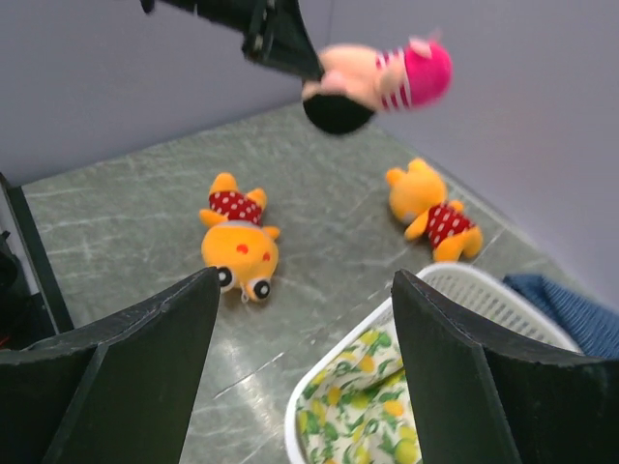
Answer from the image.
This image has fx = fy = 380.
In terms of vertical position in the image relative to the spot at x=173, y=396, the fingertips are further up.
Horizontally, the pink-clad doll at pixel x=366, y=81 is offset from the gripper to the right.
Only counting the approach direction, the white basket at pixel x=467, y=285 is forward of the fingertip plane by 20.4 centimeters.
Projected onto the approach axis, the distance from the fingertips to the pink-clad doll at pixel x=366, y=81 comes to 32.2 centimeters.
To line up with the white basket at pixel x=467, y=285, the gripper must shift right.
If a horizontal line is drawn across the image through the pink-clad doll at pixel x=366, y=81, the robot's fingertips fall below it.
